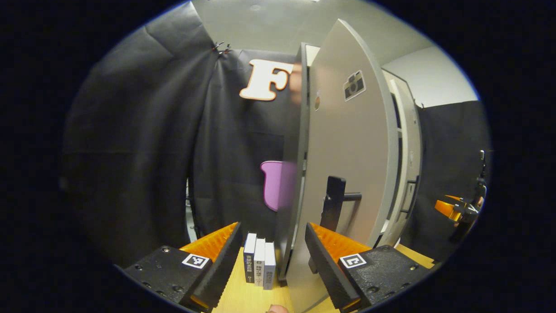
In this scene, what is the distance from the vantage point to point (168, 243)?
1.041ft

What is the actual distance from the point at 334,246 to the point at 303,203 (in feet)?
0.782

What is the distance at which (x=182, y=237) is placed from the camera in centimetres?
42.5

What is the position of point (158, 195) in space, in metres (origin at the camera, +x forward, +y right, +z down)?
(0.323, -0.376, 0.136)

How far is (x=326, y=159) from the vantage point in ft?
0.752

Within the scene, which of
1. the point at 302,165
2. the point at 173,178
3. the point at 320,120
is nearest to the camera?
the point at 320,120

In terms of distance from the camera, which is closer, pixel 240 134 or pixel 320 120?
pixel 320 120

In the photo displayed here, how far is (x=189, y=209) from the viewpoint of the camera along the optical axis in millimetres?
561

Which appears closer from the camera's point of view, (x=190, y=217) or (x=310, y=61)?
(x=310, y=61)

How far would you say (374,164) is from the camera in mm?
106

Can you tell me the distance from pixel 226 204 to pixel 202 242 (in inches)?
24.25

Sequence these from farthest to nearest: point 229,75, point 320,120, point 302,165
point 229,75
point 302,165
point 320,120

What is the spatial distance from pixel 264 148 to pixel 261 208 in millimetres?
339

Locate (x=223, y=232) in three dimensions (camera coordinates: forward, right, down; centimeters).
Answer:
(10.9, -5.0, 7.9)

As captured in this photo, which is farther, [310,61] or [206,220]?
[206,220]

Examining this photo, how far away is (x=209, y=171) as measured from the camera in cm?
60.5

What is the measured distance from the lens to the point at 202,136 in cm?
58.7

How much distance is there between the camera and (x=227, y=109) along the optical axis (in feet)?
2.136

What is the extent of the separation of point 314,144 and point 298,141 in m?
0.055

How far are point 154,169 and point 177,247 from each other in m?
0.380

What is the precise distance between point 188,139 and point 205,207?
0.362 meters

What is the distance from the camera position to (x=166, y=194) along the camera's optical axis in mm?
371

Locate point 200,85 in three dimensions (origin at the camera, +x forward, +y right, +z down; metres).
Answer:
(0.523, -0.351, -0.375)
